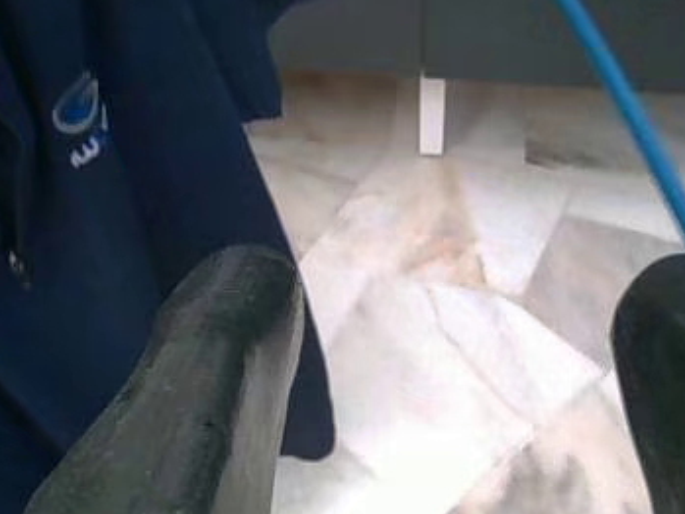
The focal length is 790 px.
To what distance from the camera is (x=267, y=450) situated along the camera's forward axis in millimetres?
88

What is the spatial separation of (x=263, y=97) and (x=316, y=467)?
505mm

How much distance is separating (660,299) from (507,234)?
101.6cm

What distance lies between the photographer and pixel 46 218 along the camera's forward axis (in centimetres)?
40.9

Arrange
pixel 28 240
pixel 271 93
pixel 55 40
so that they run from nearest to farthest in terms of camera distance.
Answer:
pixel 55 40 → pixel 28 240 → pixel 271 93

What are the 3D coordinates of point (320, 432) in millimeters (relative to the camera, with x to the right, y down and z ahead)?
(-18, 159, 709)

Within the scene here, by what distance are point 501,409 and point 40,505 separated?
0.879 m

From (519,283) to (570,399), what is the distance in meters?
0.183

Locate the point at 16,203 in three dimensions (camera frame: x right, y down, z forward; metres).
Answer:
(-0.157, -0.026, 0.389)

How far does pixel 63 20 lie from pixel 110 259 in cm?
13.9

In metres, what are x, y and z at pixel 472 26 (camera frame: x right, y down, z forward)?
(0.156, -0.276, 0.927)

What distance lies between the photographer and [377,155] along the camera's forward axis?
121.9 cm

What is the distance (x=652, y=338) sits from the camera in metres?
0.089

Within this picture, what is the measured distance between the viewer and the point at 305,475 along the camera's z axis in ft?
2.833

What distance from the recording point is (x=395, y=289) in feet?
3.390

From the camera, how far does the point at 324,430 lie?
711 millimetres

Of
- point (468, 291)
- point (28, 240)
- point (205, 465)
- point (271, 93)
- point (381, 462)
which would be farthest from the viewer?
point (468, 291)

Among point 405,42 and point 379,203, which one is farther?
point 379,203

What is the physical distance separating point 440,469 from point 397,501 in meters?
0.060

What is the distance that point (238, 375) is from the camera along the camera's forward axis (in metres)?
0.072

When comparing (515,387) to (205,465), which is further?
(515,387)

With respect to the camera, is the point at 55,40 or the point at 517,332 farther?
the point at 517,332

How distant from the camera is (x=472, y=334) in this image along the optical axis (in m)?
0.976
